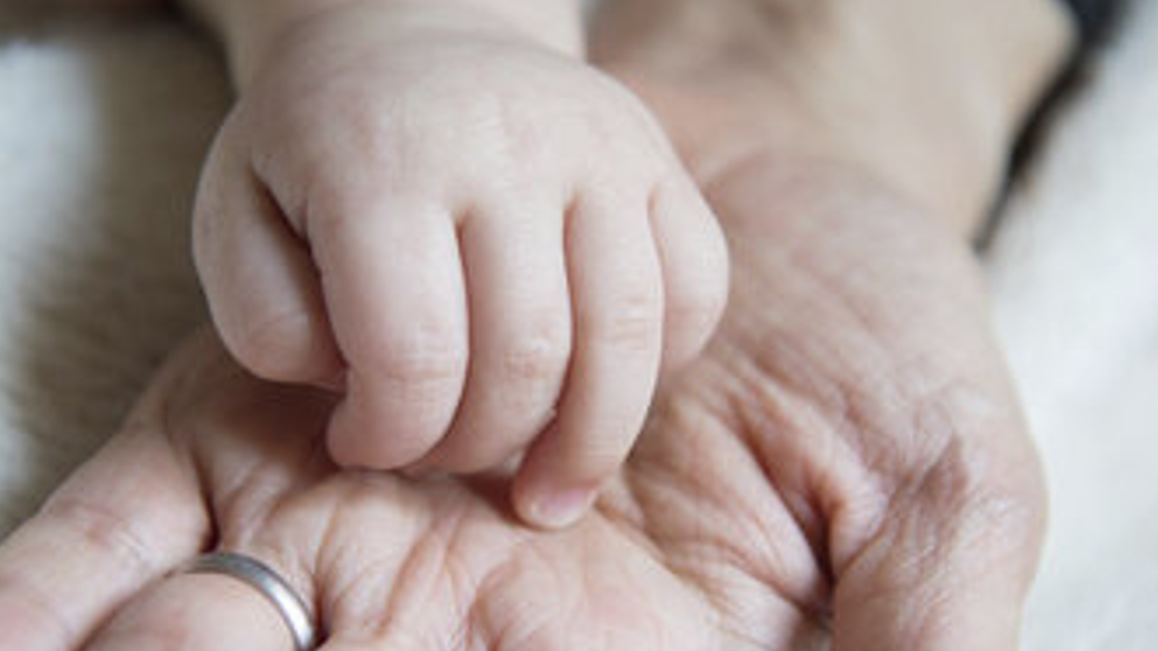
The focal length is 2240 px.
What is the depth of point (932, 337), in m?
0.346
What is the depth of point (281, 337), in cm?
30.9
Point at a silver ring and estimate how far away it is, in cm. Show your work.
Location: (267, 589)
Edges: (208, 554), (313, 631)
Apparent span = √((313 − 208)² + (631 − 554)²) = 130 px
True span ≈ 1.8 cm
Distance = focal length × true span / apparent span = 2240 × 1.8 / 130 = 31.0 cm
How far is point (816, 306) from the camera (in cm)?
35.7
